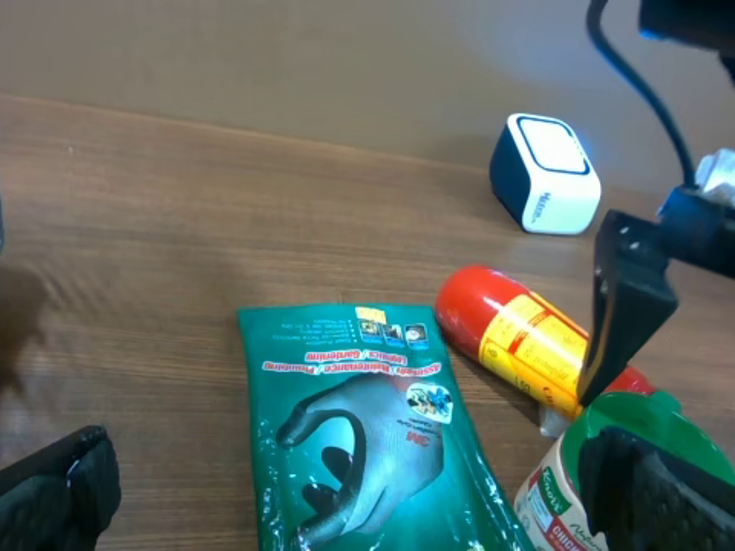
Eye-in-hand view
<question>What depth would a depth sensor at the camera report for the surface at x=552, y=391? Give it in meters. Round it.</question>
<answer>0.29 meters</answer>
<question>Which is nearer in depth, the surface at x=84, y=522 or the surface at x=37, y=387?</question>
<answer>The surface at x=84, y=522</answer>
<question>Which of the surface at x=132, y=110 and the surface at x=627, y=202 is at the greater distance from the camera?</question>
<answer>The surface at x=627, y=202</answer>
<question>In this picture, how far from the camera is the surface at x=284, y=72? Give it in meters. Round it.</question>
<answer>0.55 meters</answer>
